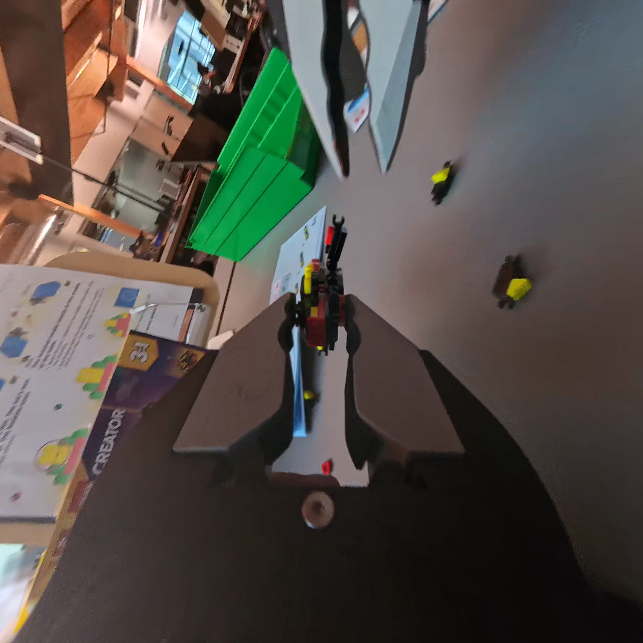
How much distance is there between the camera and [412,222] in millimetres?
206

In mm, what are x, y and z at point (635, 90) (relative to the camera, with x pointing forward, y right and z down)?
(121, 141, -104)

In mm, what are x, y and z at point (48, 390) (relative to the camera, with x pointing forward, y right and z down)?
(312, -315, 80)

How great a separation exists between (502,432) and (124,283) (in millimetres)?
462

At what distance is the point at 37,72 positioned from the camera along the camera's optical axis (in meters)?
3.417

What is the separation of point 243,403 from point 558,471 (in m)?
0.120

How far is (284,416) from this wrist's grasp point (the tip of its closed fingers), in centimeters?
9.0

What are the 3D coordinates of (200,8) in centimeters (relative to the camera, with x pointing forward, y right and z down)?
(248.9, -111.7, -289.1)

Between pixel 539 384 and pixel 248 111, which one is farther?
pixel 248 111

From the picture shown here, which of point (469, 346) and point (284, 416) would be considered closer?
point (284, 416)

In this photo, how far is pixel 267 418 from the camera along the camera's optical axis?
0.070 m

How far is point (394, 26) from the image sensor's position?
0.386 ft

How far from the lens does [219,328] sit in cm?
53.8

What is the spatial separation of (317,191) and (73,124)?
23.961 feet

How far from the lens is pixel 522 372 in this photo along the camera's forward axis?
0.122m

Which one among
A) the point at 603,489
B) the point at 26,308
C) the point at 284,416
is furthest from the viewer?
the point at 26,308

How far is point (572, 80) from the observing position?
0.475ft

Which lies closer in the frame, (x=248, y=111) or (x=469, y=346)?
(x=469, y=346)

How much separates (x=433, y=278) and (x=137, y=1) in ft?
26.031

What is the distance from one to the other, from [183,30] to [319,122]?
7489mm

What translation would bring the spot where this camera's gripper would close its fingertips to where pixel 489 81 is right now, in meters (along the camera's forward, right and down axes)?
(0.038, 0.119, -0.155)

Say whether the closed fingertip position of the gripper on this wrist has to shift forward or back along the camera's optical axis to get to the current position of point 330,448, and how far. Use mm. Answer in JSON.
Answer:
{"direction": "forward", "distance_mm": 47}

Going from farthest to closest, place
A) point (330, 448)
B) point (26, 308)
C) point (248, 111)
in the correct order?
point (248, 111)
point (26, 308)
point (330, 448)

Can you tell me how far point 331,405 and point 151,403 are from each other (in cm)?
17.5

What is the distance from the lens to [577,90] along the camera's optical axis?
5.54 inches

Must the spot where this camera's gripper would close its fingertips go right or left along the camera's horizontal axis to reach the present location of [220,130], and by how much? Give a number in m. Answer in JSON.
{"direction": "left", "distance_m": 0.318}

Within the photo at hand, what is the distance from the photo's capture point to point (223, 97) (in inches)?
36.06
